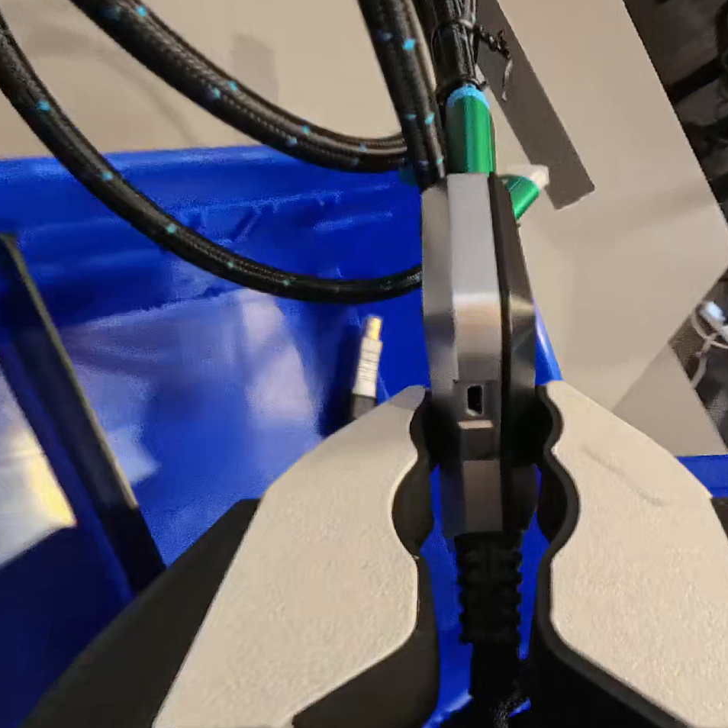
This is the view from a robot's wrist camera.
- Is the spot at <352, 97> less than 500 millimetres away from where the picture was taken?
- yes
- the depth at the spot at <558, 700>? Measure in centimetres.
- approximately 6.6 centimetres
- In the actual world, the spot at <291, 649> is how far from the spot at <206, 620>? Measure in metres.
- approximately 0.012 metres
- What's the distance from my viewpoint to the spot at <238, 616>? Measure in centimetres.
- approximately 7.7 centimetres
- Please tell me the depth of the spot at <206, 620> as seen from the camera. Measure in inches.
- approximately 3.0 inches
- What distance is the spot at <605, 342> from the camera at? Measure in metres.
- approximately 0.392 metres
